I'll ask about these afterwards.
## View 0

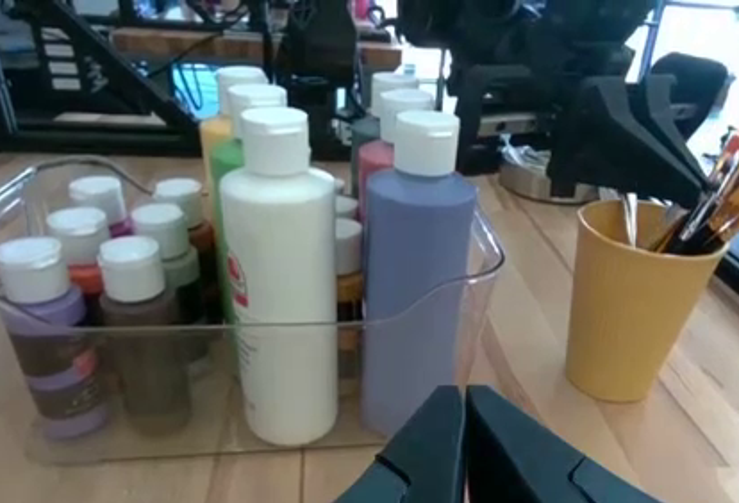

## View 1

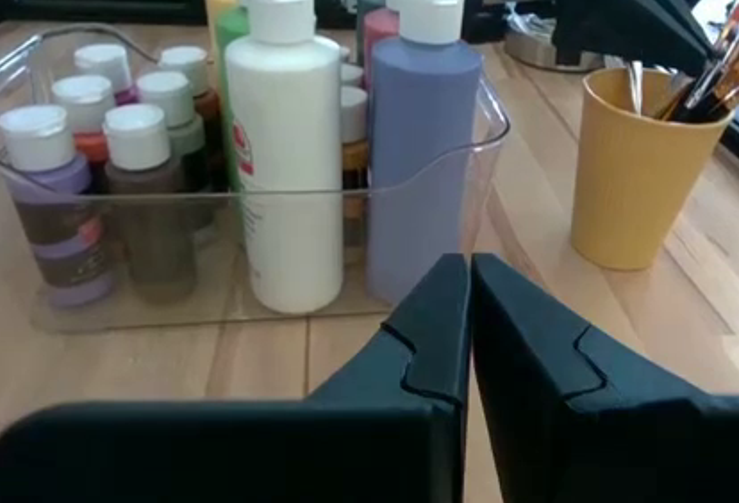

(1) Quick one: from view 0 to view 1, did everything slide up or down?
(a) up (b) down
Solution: a
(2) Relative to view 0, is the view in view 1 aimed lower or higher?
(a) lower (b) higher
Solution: a
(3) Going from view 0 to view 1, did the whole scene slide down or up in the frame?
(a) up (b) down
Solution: a
